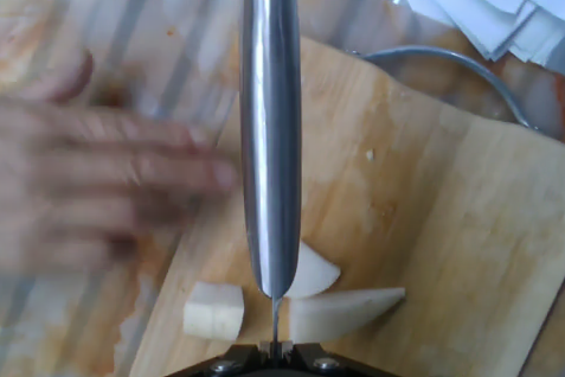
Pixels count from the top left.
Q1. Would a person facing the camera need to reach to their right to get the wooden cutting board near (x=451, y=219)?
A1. No.

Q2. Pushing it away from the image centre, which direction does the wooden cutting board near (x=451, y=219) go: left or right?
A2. Right.

